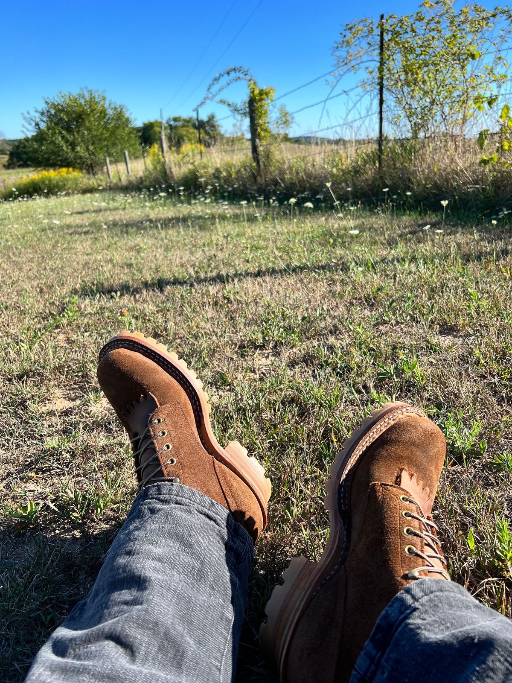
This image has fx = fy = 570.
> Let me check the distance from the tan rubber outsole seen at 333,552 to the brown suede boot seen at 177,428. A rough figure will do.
22 cm
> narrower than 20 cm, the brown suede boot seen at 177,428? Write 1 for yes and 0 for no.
1
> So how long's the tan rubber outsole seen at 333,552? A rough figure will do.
26 cm
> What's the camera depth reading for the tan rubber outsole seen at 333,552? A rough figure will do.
53 cm
